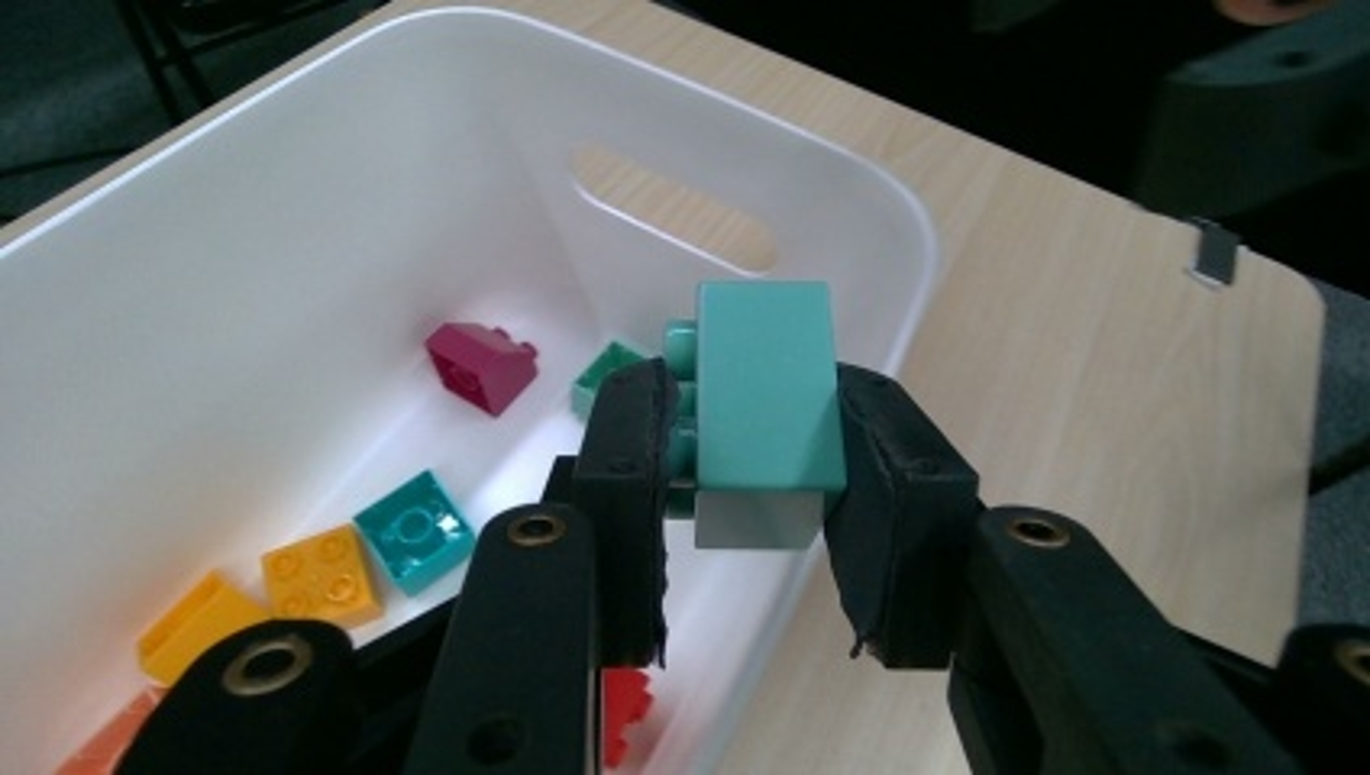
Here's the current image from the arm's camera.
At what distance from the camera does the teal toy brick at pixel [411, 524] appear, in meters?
0.26 m
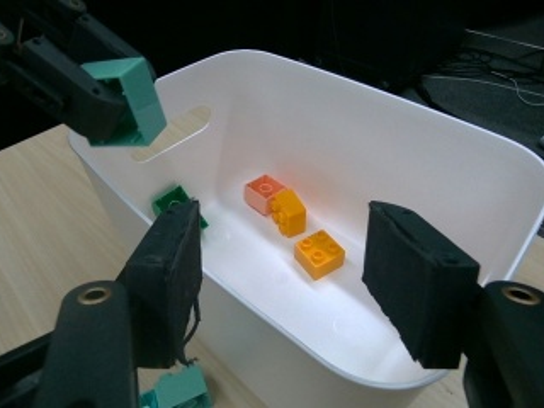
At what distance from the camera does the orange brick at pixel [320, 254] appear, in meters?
0.31 m
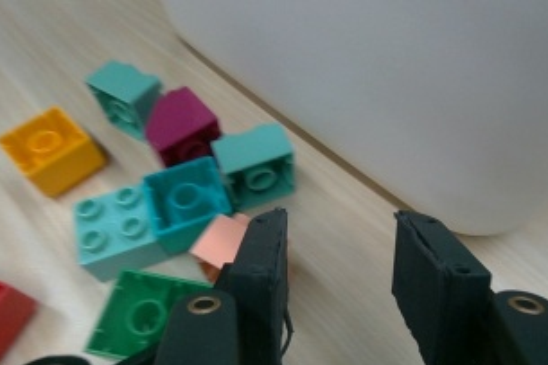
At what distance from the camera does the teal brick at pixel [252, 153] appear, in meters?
0.17 m
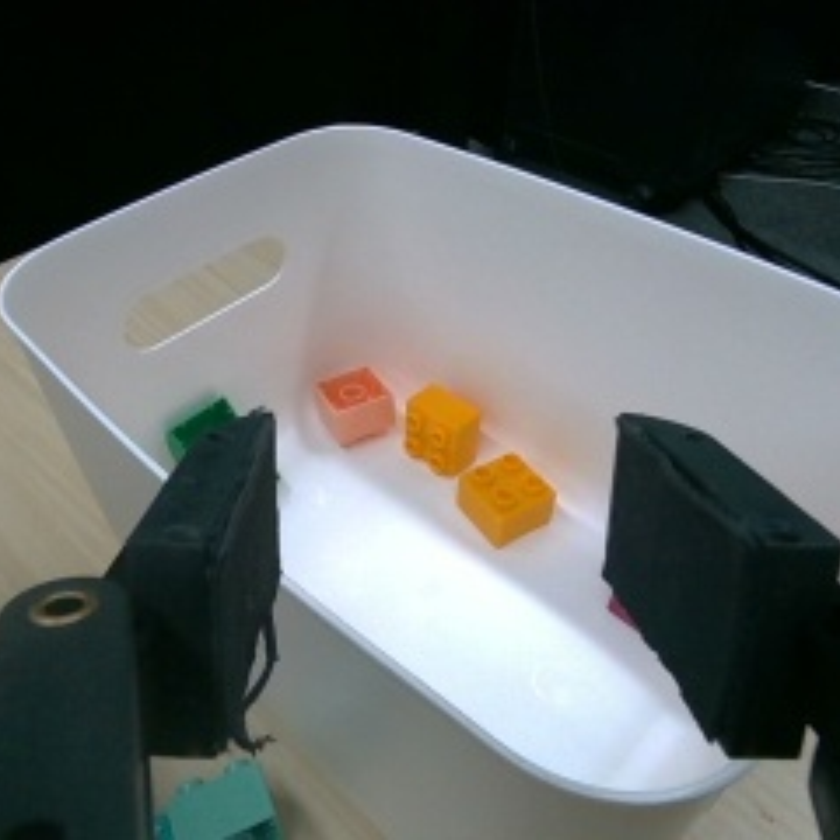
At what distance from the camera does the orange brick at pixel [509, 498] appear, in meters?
0.33 m
